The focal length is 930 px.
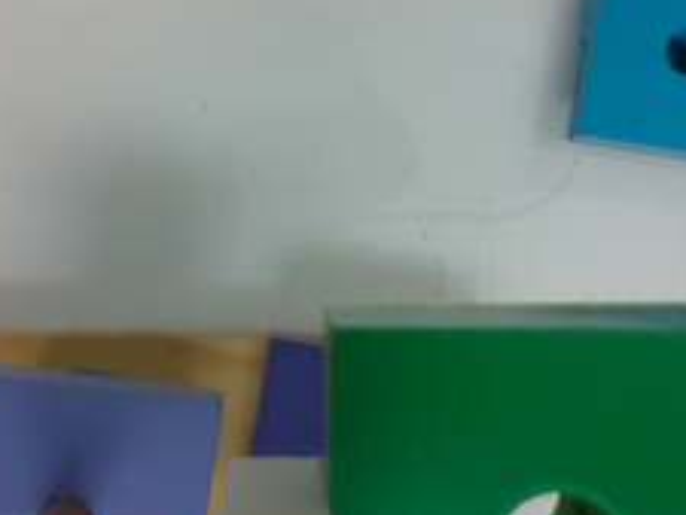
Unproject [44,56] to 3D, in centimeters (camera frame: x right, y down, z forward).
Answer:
(-10.9, -7.4, 33.9)

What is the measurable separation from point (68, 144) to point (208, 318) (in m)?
0.08

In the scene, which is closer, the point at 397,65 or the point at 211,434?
the point at 211,434

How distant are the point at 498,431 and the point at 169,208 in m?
0.25

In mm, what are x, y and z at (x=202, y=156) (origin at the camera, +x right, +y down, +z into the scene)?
(-52, -37, 345)

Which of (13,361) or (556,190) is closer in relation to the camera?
(13,361)

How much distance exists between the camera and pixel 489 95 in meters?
0.35

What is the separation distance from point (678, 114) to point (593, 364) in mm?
252

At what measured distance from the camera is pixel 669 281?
361 millimetres

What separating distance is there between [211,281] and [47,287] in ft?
0.20

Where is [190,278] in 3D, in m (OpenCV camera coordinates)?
(-0.057, 0.008, 0.346)

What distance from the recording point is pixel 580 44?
1.162 ft

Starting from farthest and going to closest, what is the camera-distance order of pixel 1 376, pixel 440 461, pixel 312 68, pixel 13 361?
pixel 312 68 > pixel 13 361 > pixel 1 376 > pixel 440 461

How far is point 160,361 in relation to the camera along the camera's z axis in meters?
0.33

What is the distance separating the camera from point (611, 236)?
35.9cm

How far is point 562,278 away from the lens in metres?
0.36

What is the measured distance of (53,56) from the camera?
339mm

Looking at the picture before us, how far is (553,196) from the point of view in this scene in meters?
0.36

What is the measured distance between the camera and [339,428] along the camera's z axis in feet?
0.35

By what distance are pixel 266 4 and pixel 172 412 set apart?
162 mm

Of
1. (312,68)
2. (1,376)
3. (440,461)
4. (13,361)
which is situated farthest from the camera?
(312,68)

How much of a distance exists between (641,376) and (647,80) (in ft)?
0.81

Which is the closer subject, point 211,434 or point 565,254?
point 211,434
